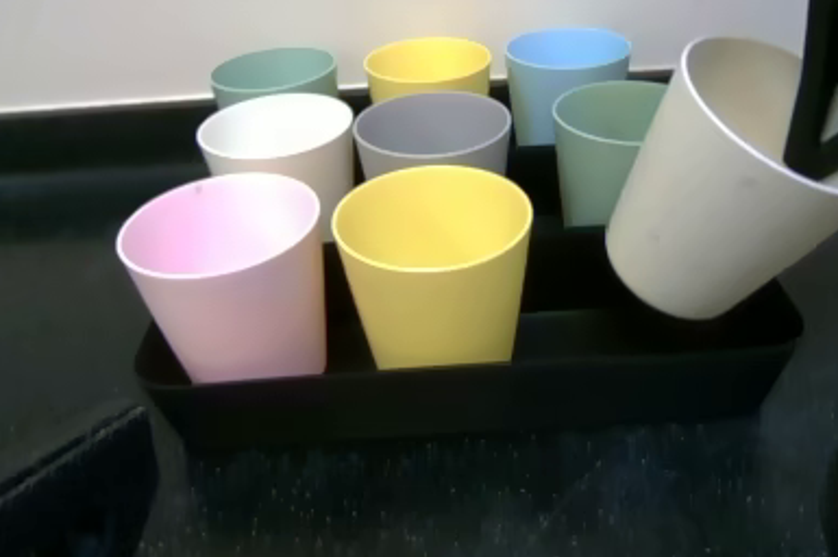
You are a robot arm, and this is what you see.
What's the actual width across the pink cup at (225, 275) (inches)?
2.6in
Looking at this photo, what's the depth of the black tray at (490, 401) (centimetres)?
It's about 26.9cm away.
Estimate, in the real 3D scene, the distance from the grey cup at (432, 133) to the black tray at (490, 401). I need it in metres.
That's roughly 0.149m.
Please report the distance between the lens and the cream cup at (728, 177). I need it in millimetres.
Close to 214mm.
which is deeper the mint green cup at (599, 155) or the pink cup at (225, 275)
The mint green cup lies farther out.
